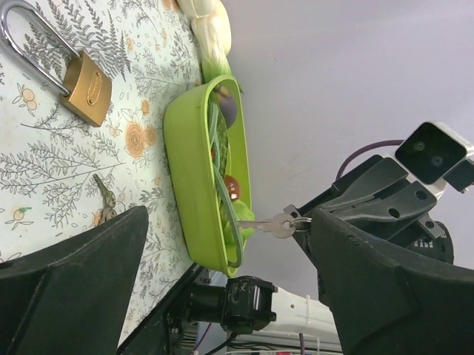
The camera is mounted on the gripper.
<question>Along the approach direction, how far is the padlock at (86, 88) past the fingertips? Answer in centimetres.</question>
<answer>15.3 cm</answer>
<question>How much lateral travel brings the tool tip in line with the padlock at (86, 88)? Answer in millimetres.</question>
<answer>Left: 134 mm</answer>
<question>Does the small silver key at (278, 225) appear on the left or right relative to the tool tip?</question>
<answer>Right</answer>
